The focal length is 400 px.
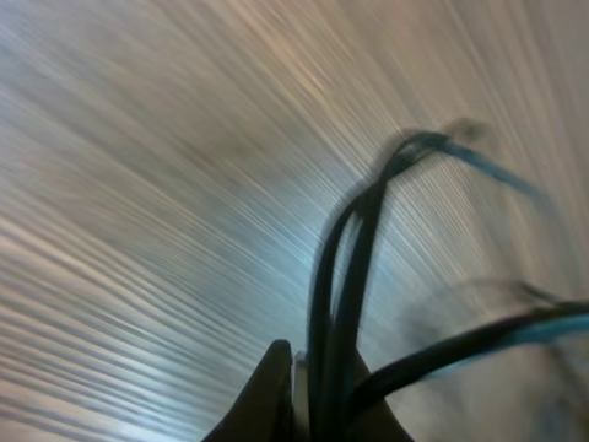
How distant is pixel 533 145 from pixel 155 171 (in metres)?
0.280

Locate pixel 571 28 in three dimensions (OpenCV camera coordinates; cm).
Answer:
(19.8, -13.7, 27.2)

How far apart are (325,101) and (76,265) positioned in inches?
6.22

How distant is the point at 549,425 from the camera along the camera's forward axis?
0.563 meters

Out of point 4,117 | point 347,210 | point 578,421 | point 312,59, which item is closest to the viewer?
point 4,117

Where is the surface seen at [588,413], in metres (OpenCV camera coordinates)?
(0.474, 0.310, 0.609)

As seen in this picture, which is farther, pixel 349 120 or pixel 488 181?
pixel 488 181

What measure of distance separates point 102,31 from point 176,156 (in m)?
0.062

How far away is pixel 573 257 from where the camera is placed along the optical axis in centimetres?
39.7

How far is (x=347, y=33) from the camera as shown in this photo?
212 millimetres

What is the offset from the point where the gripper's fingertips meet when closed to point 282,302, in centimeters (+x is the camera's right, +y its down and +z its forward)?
(-1.2, 2.1, 17.6)

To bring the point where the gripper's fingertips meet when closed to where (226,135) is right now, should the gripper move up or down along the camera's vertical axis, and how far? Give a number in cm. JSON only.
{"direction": "up", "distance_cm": 7.9}

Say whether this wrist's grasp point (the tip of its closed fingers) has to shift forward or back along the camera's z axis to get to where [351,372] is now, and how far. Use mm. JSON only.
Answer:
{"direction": "back", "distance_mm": 20}

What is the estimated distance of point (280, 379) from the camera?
7.4 cm

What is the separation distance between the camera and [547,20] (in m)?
0.260

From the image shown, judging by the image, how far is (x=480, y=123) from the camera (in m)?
0.274

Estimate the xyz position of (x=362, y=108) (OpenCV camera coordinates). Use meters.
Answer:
(0.041, -0.067, 0.234)

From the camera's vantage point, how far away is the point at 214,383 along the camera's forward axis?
278 millimetres

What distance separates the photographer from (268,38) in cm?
19.8

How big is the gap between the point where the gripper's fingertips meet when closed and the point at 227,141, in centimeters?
14.5

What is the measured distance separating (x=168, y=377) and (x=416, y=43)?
25.8 cm

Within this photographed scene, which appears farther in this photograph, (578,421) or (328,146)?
(578,421)

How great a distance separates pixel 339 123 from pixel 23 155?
0.514 feet

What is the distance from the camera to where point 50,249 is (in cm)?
20.1

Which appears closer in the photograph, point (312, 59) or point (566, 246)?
point (312, 59)

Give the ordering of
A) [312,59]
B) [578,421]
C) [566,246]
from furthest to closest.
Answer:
[578,421]
[566,246]
[312,59]

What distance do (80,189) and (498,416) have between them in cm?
52.9
